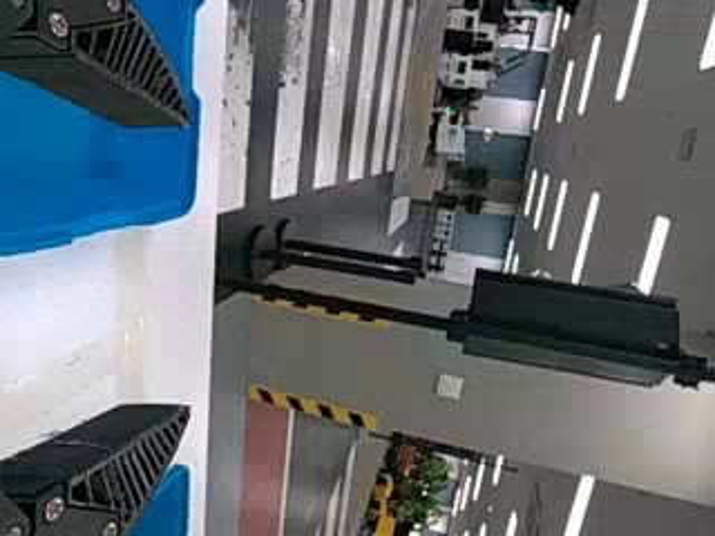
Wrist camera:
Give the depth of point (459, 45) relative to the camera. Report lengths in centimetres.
About 867.0 centimetres.
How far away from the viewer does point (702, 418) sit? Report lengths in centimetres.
About 233.0 centimetres.
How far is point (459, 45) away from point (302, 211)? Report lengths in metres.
About 6.827 metres.
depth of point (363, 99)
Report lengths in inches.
About 170.2 inches.
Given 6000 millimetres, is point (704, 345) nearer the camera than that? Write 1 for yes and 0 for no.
1
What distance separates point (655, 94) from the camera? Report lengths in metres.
About 4.607 metres.
